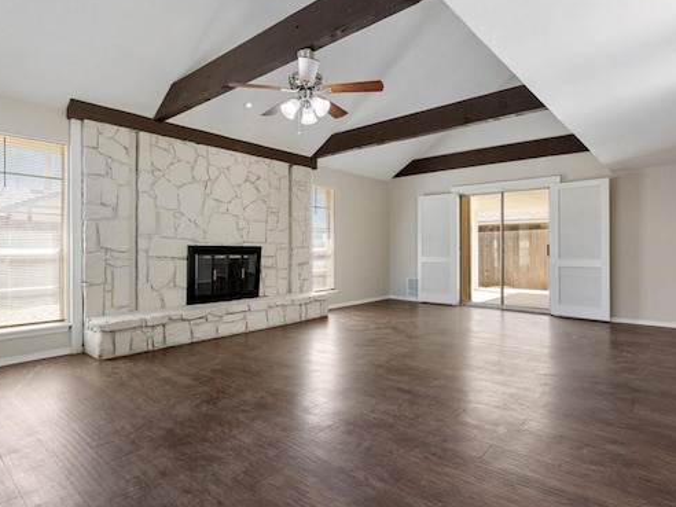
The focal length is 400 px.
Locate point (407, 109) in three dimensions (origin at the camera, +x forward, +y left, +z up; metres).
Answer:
(6.05, -1.01, 2.15)

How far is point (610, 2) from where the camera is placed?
7.04ft

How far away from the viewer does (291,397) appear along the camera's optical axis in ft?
10.3

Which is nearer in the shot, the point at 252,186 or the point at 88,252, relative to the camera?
the point at 88,252

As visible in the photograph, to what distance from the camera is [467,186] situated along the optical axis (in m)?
8.03

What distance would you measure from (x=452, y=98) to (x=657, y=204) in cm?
347

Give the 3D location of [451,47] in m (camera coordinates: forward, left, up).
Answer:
(5.21, -1.42, 2.62)

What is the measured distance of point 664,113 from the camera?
12.8 ft

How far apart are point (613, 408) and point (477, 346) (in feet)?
5.97

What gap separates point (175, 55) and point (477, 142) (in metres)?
5.75

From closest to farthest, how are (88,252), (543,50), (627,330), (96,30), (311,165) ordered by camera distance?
1. (543,50)
2. (96,30)
3. (88,252)
4. (627,330)
5. (311,165)

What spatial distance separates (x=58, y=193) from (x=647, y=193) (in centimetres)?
808

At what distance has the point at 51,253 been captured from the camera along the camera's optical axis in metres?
4.17

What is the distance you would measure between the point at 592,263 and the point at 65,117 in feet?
24.9

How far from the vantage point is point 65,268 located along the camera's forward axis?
4.26 m

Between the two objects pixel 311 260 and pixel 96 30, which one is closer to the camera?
pixel 96 30

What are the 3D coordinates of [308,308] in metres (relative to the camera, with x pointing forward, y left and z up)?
(6.53, 0.50, -0.90)

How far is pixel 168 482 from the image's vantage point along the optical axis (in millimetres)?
1970

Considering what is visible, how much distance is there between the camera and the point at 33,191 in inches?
159

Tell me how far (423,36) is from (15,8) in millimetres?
4175

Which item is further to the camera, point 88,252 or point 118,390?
point 88,252

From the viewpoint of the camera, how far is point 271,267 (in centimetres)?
645

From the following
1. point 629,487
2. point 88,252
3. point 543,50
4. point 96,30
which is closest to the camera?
point 629,487
